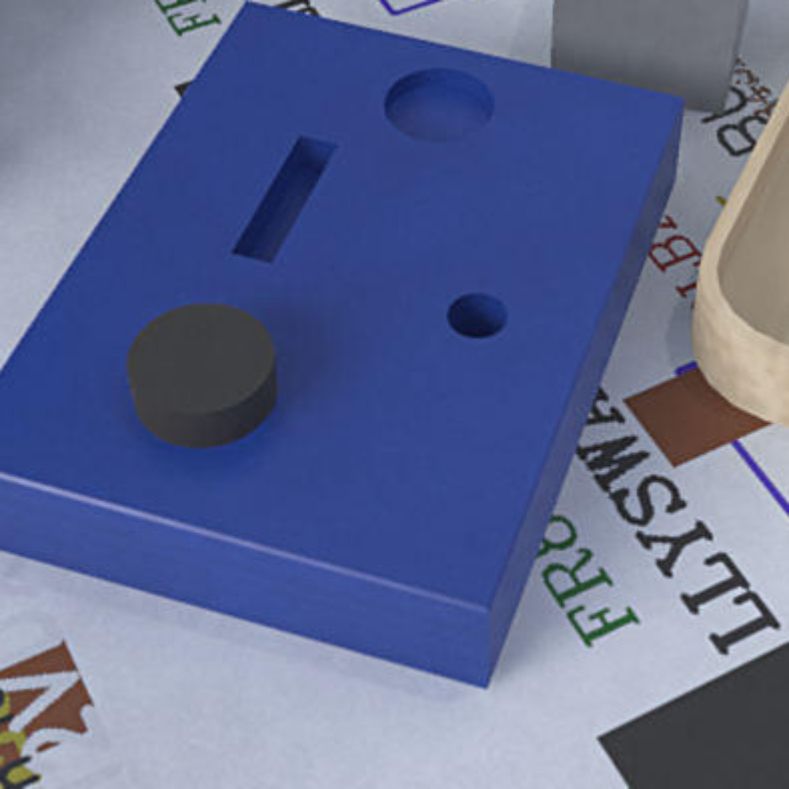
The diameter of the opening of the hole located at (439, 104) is 0.019 metres.
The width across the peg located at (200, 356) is 0.021 metres.
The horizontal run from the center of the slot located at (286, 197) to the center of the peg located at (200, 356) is 0.041 metres.
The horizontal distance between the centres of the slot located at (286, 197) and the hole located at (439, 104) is 0.033 metres.
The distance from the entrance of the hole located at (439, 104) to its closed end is 0.004 metres.
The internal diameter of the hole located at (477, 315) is 0.009 metres.
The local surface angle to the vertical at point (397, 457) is 90°.
